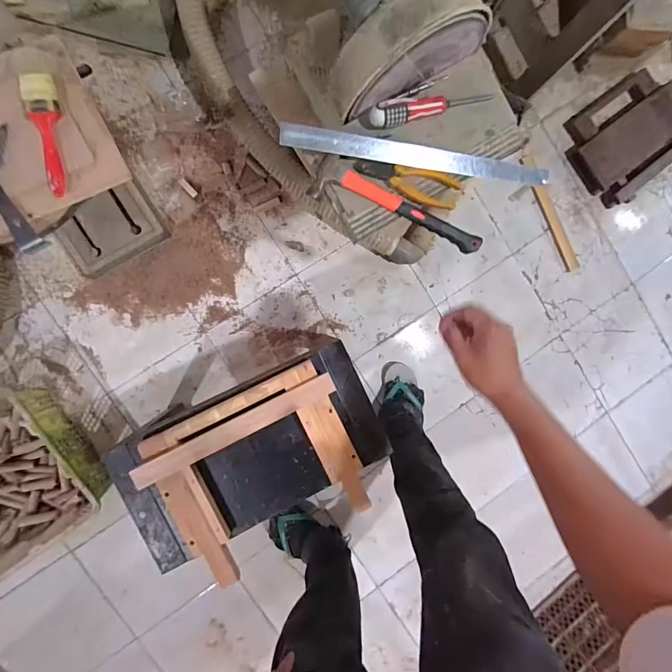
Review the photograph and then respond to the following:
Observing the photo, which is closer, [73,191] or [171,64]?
[73,191]

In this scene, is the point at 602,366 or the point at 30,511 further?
the point at 602,366

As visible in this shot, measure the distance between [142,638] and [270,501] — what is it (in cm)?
75.2

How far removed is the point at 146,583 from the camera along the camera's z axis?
109.1 cm

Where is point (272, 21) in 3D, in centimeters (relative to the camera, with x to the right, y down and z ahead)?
(-17.9, -88.8, 104.8)

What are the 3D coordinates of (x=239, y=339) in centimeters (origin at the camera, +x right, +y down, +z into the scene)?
(-26.7, 0.7, 106.6)

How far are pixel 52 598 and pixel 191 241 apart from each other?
3.320ft

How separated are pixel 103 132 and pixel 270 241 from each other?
0.489 m

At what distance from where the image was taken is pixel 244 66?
3.384 ft

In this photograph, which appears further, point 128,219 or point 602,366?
point 602,366

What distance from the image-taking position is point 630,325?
1189 mm

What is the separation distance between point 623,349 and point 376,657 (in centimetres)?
120.0

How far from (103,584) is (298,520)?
549 millimetres

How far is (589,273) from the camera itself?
1.177 metres

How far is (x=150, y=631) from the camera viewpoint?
1.102 meters

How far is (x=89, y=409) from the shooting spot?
1032 millimetres

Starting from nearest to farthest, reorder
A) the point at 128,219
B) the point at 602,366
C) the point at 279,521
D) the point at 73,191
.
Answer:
the point at 73,191
the point at 128,219
the point at 279,521
the point at 602,366

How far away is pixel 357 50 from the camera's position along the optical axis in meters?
0.477

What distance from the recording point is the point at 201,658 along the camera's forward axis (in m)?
1.112

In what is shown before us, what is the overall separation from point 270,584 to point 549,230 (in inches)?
52.90

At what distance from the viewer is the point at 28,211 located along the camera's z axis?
60.8cm

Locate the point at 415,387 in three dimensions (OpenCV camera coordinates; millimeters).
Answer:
(229, 146, 1085)

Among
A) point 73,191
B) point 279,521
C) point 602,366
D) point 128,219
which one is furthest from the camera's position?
point 602,366
